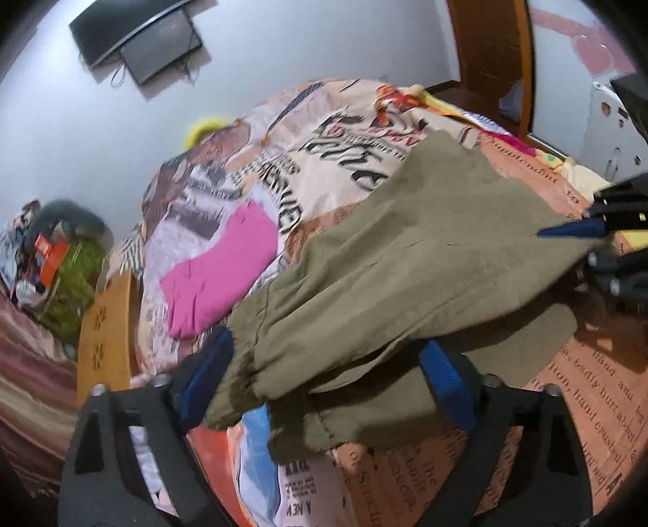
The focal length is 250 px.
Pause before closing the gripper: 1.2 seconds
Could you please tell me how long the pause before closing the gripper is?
The pause is 1.2 seconds.

Need depth of the folded pink garment at (218, 267) from the camera. (in cm)
39.3

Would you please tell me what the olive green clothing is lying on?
The printed bed cover.

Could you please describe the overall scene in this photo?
A bed with a colorful printed cover fills most of the view, with olive green and pink pieces of clothing lying on it. Black gripper parts with blue pads reach in from the edges. Behind the bed are a pale wall with a dark screen, a brown door and a pile of assorted items.

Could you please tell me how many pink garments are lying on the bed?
There is one pink garment on the bed.

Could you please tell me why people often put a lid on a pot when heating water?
A lid keeps the heat in, so the water warms up faster.

